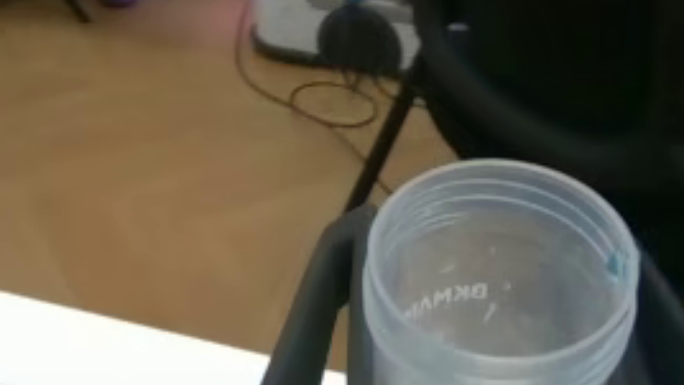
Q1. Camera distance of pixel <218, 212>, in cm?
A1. 160.3 cm

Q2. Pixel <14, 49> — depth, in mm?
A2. 2072 mm

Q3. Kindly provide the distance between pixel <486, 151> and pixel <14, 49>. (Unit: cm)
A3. 145.0 cm

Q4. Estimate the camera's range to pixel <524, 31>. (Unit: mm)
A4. 912 mm

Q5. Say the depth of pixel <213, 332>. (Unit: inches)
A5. 53.7 in

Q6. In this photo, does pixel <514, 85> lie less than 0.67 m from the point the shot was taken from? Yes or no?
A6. no

